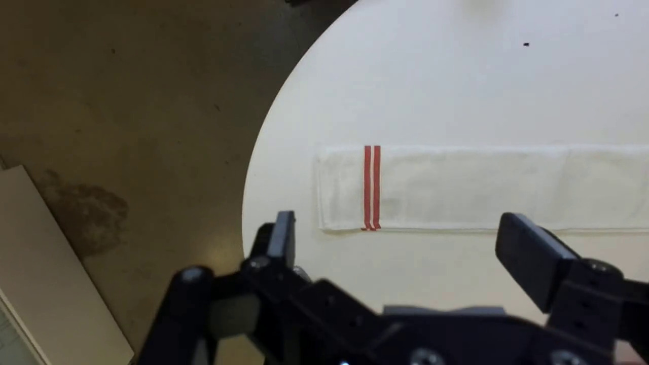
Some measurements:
Q: How far away from the viewer does the spot at pixel [109, 323] sit?
A: 160 centimetres
Q: the camera and the spot at pixel [212, 222] more than 200 centimetres apart? Write 1 for yes and 0 for no.
A: 0
Q: How far back from the lens is the spot at pixel [501, 157]?
A: 56 centimetres
